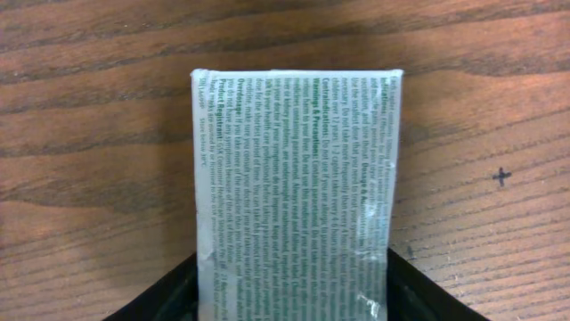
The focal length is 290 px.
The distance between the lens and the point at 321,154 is 0.069 meters.
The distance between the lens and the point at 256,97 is 0.068 meters.
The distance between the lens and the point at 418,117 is 0.092 meters.
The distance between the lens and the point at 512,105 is 0.090 meters.
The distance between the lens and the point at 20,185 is 0.098 meters.
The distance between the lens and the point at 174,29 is 0.091 meters.
